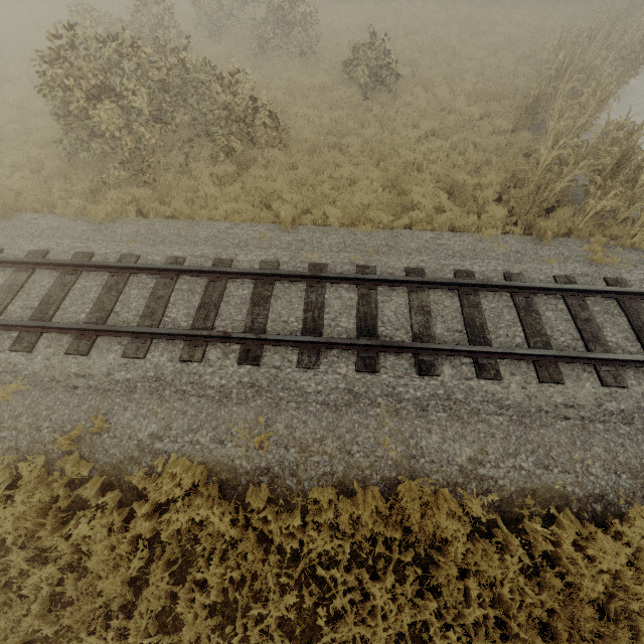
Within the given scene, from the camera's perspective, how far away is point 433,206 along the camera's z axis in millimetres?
8781

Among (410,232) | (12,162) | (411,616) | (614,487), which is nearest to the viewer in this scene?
(411,616)

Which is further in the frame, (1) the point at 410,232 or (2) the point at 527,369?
(1) the point at 410,232

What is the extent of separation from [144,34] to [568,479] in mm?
18004

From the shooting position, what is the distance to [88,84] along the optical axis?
7.74 m

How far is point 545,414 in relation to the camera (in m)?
5.28

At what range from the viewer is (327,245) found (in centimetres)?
755

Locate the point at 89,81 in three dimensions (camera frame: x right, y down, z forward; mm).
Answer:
(-5513, -5704, 7621)

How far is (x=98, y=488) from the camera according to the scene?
502 cm

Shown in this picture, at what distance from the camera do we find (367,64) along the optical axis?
11.3 m

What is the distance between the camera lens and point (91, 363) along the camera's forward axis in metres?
5.66

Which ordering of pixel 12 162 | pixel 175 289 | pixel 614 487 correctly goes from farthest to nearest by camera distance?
pixel 12 162 > pixel 175 289 > pixel 614 487

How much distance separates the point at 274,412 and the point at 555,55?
15774 mm

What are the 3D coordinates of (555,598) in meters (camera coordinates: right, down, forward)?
(3.10, 3.67, 4.27)

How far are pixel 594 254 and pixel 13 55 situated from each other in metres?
23.7

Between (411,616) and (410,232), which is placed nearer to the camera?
(411,616)

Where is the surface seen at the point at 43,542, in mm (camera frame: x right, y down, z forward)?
(-3919, 3111, 4535)

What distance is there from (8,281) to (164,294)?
332 centimetres

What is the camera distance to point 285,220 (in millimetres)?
7816

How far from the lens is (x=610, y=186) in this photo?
730 centimetres

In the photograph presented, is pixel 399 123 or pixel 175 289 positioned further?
pixel 399 123

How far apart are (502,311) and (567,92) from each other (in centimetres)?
1064

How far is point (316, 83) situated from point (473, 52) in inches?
302
